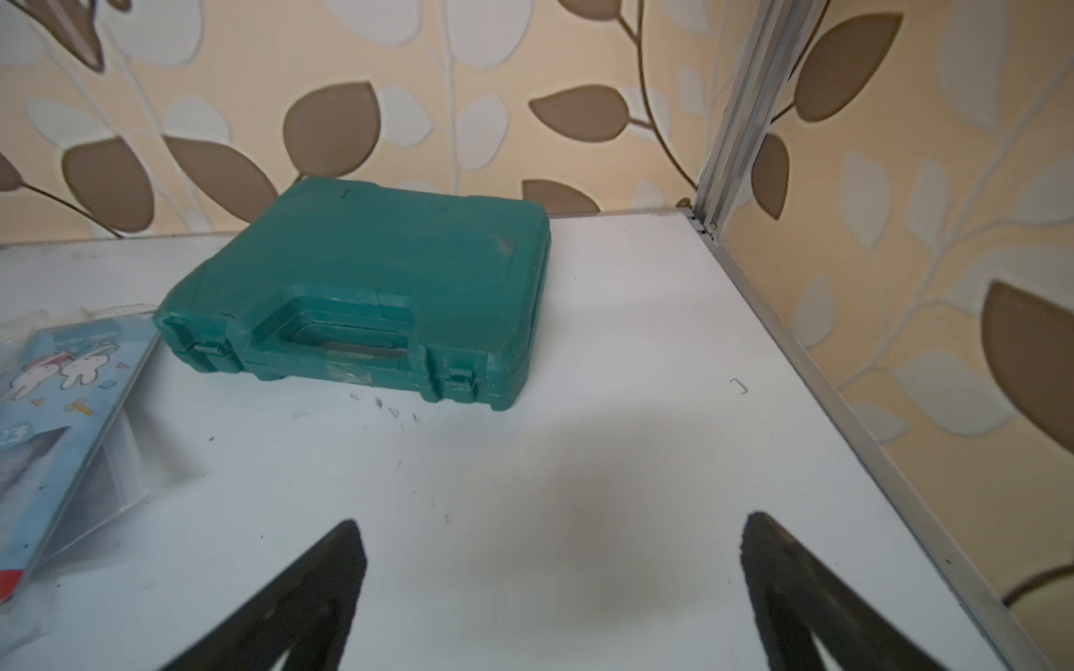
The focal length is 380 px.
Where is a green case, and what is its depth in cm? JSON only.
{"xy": [382, 287], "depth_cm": 26.1}
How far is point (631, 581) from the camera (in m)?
0.203
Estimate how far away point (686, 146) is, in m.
0.438
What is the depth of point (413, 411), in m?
0.263
